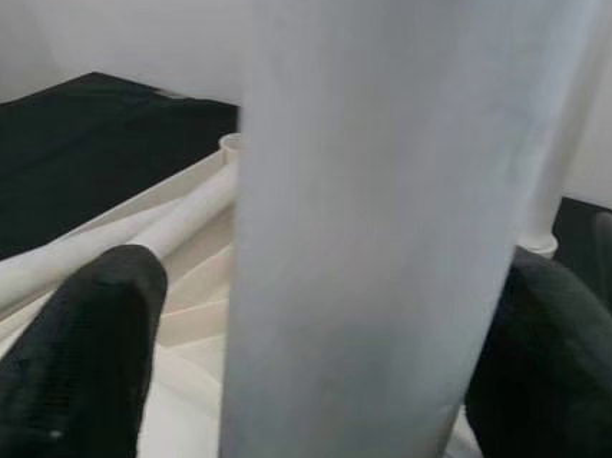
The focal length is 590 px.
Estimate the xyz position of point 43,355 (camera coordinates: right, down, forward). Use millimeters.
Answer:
(-30, 15, 66)

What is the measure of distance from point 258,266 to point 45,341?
2.8 centimetres

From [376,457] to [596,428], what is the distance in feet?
0.08

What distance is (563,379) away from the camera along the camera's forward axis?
67 millimetres

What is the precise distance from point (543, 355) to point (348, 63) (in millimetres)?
41

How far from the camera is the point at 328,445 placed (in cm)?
7.0

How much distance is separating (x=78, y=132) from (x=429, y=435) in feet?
2.57

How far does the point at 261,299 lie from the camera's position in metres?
0.07

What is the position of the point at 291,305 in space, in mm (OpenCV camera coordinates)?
(-2, 8, 63)

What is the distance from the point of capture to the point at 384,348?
0.211ft

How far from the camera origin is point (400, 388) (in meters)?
0.07

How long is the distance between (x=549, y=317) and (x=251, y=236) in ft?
0.12

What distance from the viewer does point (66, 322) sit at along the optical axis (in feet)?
0.23

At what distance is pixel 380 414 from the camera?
0.07 meters

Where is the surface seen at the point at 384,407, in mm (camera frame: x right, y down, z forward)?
(9, 20, 68)

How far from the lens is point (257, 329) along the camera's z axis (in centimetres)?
6.7

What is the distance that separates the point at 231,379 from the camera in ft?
0.25

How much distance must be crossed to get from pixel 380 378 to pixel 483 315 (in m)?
0.01
